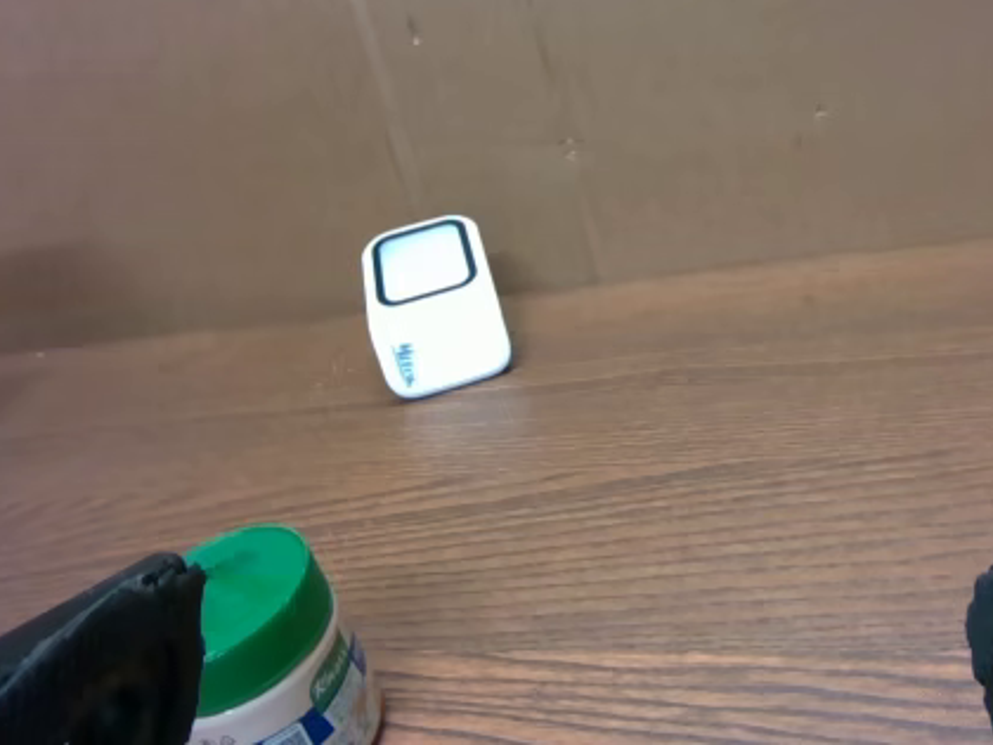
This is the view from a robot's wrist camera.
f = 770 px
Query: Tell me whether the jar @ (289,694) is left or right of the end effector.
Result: left
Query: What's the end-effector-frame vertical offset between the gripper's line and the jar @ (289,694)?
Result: down 15.0cm
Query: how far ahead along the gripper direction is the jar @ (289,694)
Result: around 10.7cm
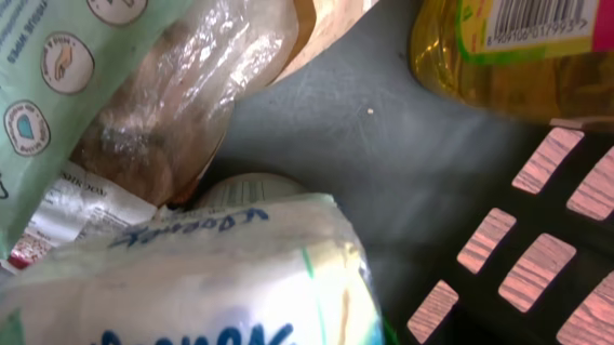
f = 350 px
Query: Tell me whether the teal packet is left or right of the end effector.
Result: left
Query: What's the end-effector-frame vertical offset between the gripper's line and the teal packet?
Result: up 6.5cm
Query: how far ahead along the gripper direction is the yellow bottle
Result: around 2.5cm
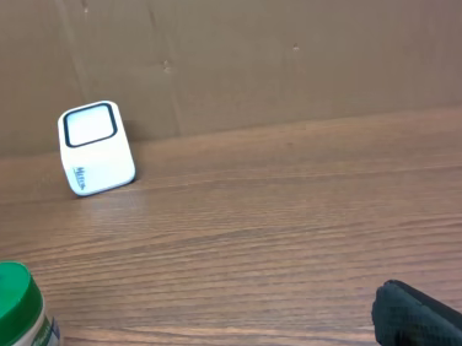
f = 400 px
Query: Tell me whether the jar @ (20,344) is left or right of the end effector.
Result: left
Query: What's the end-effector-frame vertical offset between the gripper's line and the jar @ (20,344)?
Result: down 14.8cm
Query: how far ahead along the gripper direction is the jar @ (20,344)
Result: around 10.9cm
